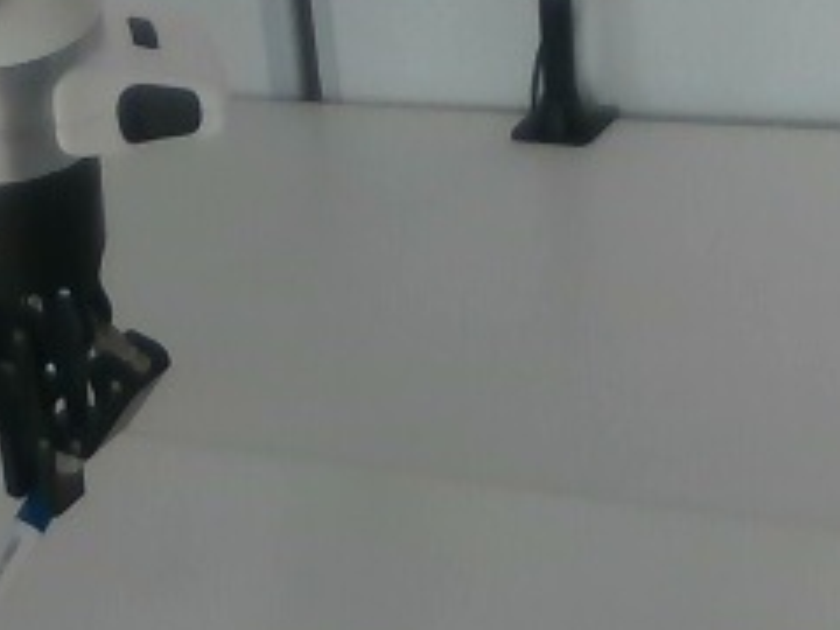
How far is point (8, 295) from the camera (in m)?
0.821
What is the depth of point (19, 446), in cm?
91.9
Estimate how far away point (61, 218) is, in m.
0.809
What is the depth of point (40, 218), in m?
0.804
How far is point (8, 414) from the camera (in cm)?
90.6
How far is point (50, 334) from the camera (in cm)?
85.0
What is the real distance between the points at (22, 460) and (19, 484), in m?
0.012
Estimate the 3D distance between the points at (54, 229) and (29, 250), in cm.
1.2
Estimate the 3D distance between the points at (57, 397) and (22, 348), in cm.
3.5
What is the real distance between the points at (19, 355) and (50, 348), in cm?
1.3
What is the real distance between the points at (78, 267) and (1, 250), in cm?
3.5
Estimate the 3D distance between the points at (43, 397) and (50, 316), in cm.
4.1
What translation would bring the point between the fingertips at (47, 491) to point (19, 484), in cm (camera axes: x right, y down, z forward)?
-1.2, -0.3, -0.6
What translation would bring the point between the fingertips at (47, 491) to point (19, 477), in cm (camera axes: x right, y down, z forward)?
-1.1, -0.6, -0.8
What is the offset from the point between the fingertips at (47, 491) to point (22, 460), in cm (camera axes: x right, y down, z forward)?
-1.0, -1.3, -1.0
